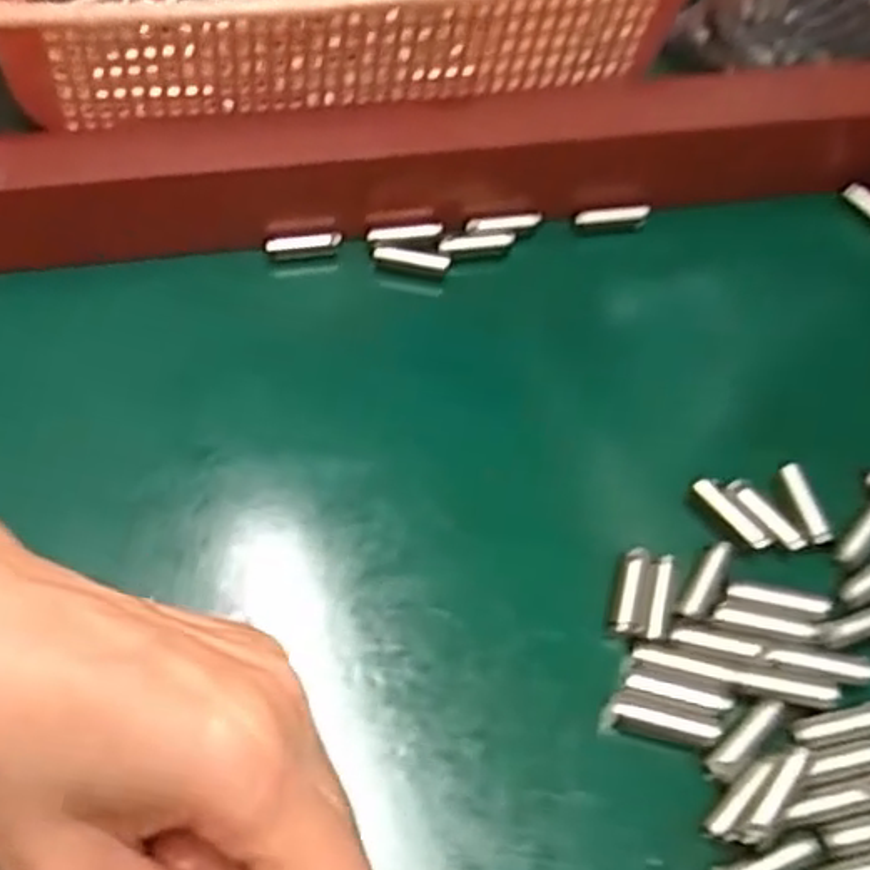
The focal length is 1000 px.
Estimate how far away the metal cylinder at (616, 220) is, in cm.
35.3
